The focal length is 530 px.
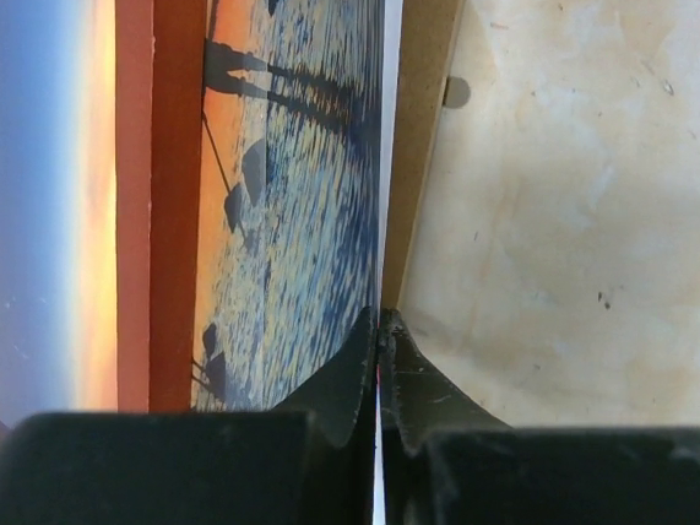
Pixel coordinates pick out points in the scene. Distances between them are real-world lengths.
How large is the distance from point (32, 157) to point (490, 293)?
0.755 ft

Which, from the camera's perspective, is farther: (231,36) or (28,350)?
(28,350)

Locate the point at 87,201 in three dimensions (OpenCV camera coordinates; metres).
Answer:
(-0.114, -0.027, 0.237)

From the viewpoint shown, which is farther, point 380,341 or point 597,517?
point 380,341

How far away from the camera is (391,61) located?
14.5cm

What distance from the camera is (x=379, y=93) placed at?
0.147 m

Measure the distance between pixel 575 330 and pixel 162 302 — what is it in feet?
0.466

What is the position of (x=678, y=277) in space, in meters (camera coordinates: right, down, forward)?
(0.076, 0.004, 0.117)

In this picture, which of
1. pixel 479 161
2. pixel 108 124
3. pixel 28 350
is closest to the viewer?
pixel 479 161

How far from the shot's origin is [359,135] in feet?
0.501

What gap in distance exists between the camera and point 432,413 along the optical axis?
0.257 feet

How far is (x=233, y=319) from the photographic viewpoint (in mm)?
197

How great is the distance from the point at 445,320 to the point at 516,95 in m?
0.065

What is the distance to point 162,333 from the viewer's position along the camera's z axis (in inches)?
7.94

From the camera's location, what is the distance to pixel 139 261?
0.633 feet

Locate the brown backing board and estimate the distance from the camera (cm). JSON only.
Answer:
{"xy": [423, 119], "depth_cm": 14.4}

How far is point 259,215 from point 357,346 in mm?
82

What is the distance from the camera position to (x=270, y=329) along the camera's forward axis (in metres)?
0.188
